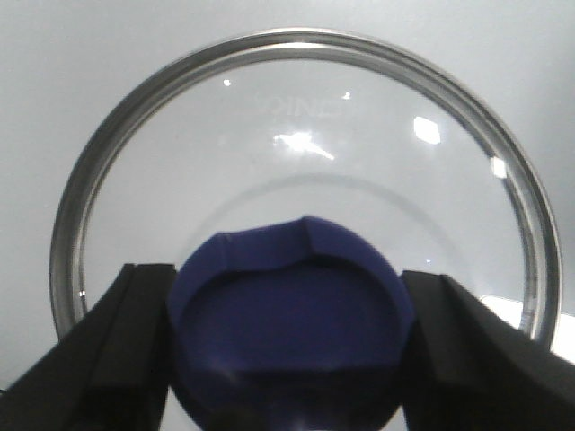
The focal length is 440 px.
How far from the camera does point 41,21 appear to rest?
0.244 meters

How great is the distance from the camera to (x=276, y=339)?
0.281ft

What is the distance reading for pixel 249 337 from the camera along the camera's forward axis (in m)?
0.086

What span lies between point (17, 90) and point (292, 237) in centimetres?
23.0

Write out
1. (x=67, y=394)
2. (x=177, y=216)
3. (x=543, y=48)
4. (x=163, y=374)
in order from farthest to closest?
(x=177, y=216) → (x=543, y=48) → (x=163, y=374) → (x=67, y=394)

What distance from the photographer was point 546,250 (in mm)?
152

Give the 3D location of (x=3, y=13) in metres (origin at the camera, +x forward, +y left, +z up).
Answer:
(0.248, 0.160, 0.102)

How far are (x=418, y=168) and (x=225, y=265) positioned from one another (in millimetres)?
162

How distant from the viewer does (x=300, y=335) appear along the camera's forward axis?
0.086 metres

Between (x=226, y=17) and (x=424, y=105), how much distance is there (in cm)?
11.1

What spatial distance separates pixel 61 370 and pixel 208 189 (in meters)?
0.172

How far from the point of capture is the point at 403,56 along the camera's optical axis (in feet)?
0.497

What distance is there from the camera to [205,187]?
24.1 centimetres

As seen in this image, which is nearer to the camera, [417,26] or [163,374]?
[163,374]

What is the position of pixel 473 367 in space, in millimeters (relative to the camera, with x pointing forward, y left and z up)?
(80, -33, -31)

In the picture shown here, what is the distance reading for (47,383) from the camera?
6.9 centimetres

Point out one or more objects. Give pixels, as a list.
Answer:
- glass lid (296, 134)
